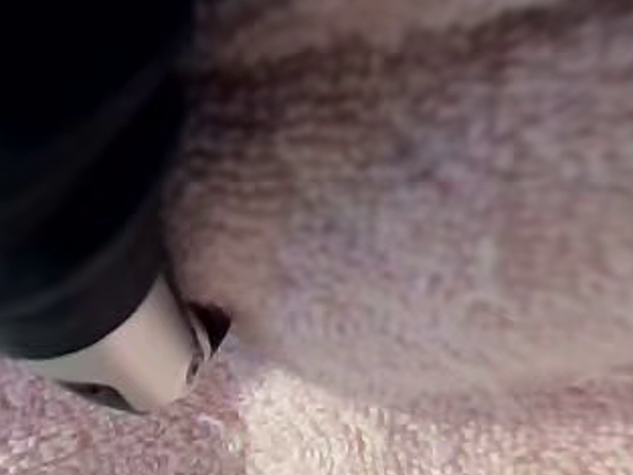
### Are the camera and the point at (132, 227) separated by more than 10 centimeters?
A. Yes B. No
B.

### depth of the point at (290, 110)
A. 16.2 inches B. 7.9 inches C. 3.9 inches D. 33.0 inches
C.

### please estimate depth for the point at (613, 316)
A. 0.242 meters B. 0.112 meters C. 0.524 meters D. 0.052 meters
B.

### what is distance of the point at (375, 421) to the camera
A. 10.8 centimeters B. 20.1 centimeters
A.

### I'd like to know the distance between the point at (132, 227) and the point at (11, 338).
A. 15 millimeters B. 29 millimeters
B.

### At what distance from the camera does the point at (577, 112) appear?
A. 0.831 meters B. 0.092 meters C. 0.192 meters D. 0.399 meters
B.

